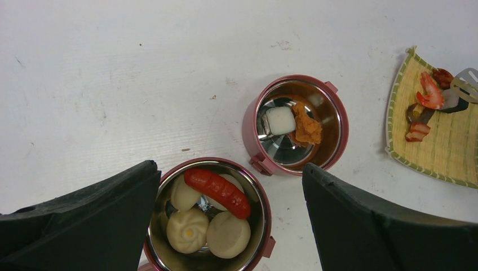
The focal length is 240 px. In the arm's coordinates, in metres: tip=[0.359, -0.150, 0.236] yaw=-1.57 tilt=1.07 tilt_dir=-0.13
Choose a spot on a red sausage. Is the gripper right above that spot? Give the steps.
Red sausage: pixel (203, 180)
Going straight down, the gripper lands at: (207, 173)
Error right in the picture ≈ -0.005 m
Error up in the picture ≈ -0.008 m
Picture right, in the arm's axes = (cos(yaw), sin(yaw)) = (cos(-1.57), sin(-1.57)) = (0.001, -1.000)
Picture up, in the arm's axes = (-sin(yaw), cos(yaw)) = (1.000, 0.001)
Move = error right × picture right + error up × picture up = -0.005 × (0.001, -1.000) + (-0.008) × (1.000, 0.001) = (-0.008, 0.005) m
New position = tip + move = (0.359, -0.150) + (-0.008, 0.005) = (0.351, -0.145) m
Distance to move = √((-0.008)² + 0.005²) = 0.009 m
Lined up (within 0.02 m)? 0.009 < 0.02, so yes
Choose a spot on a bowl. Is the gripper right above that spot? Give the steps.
Bowl: pixel (283, 91)
Going straight down, the gripper lands at: (207, 173)
Error right in the picture ≈ 0.117 m
Error up in the picture ≈ 0.127 m
Picture right, in the arm's axes = (cos(yaw), sin(yaw)) = (cos(-1.57), sin(-1.57)) = (0.001, -1.000)
Picture up, in the arm's axes = (-sin(yaw), cos(yaw)) = (1.000, 0.001)
Move = error right × picture right + error up × picture up = 0.117 × (0.001, -1.000) + 0.127 × (1.000, 0.001) = (0.127, -0.117) m
New position = tip + move = (0.359, -0.150) + (0.127, -0.117) = (0.486, -0.267) m
Distance to move = √(0.127² + (-0.117)²) = 0.173 m
Lined up (within 0.02 m)? 0.173 ≥ 0.02, so no
